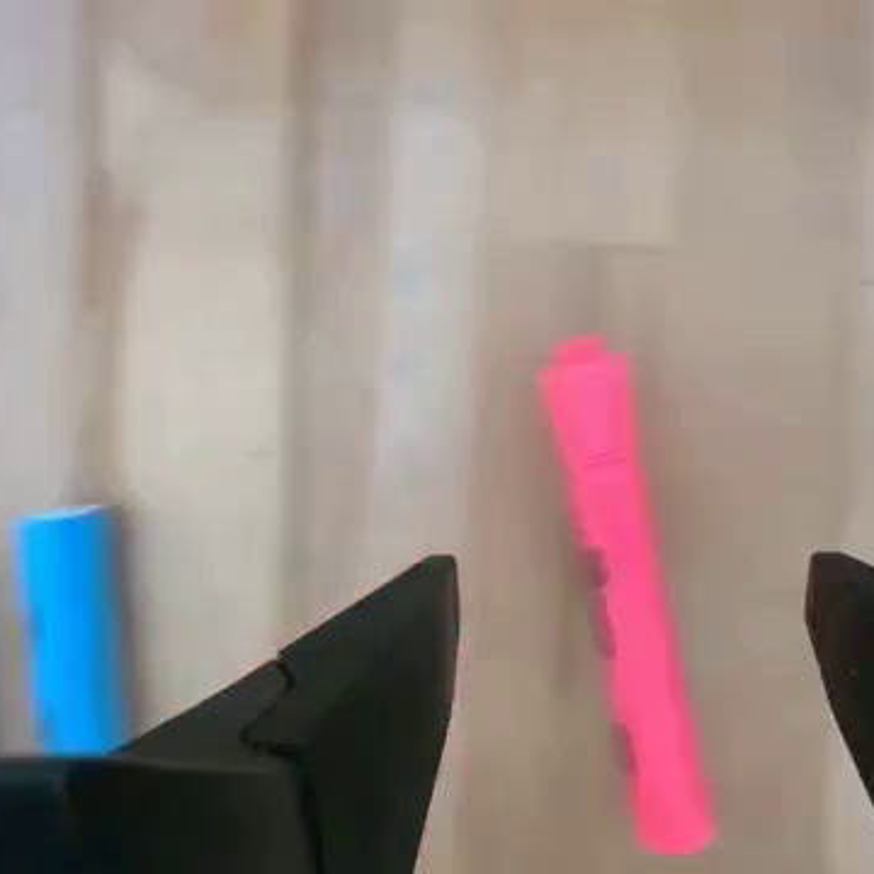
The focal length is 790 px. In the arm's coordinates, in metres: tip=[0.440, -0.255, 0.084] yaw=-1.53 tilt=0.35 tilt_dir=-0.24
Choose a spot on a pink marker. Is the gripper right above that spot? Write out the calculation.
Pink marker: at (620, 596)
Spot straight below the gripper: (563, 516)
Offset right in the image ≈ 0.013 m
Offset up in the image ≈ -0.019 m
Image right, in the arm's axes = (cos(yaw), sin(yaw)) = (cos(-1.53), sin(-1.53)) = (0.041, -0.999)
Image up, in the arm's axes = (-sin(yaw), cos(yaw)) = (0.999, 0.041)
Move = offset right × image right + offset up × image up = 0.013 × (0.041, -0.999) + (-0.019) × (0.999, 0.041) = (-0.018, -0.014) m
Target = tip + move = (0.440, -0.255) + (-0.018, -0.014) = (0.422, -0.269) m
Length of the move = √((-0.018)² + (-0.014)²) = 0.023 m
Lined up (within 0.02 m)? 0.023 ≥ 0.02, so no
